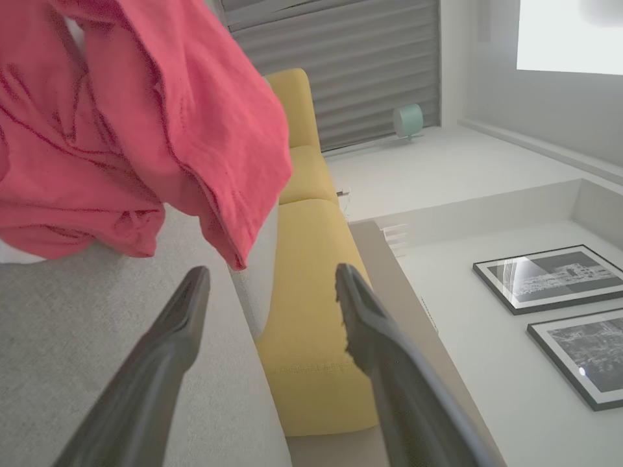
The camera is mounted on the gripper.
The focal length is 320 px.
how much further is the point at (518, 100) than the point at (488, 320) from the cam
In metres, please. 1.41 m
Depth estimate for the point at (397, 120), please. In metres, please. 3.32 m
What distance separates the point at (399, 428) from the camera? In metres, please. 0.06 m
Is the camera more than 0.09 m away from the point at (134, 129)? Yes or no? yes
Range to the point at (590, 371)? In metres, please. 1.25 m
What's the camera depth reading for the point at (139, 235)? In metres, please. 0.18 m
